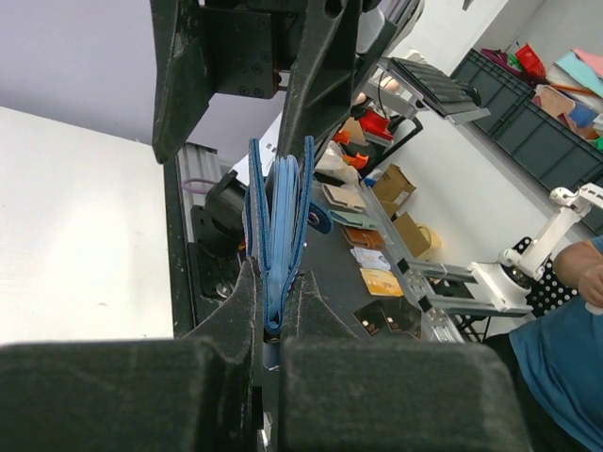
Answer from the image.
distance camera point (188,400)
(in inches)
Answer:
1.4 in
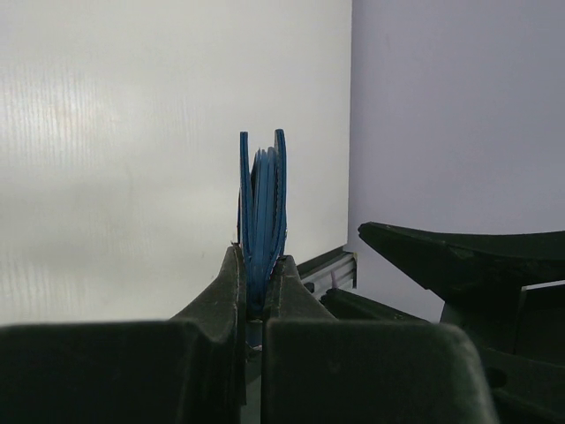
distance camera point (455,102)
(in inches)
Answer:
26.6 in
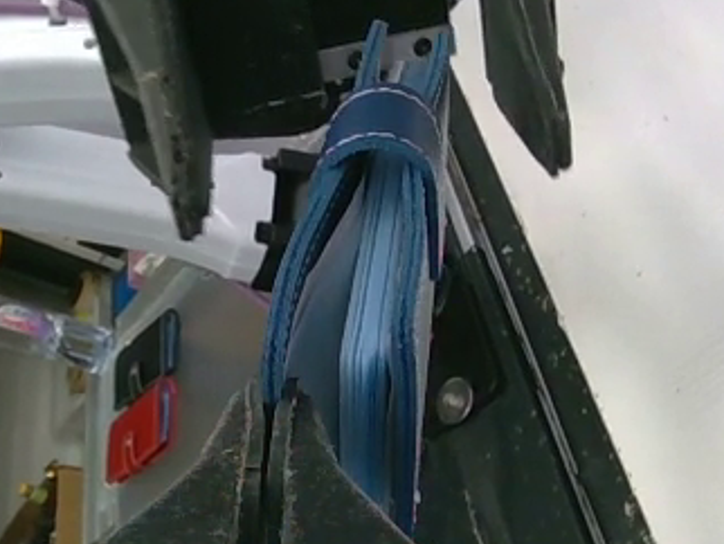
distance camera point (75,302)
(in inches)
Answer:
115.9 in
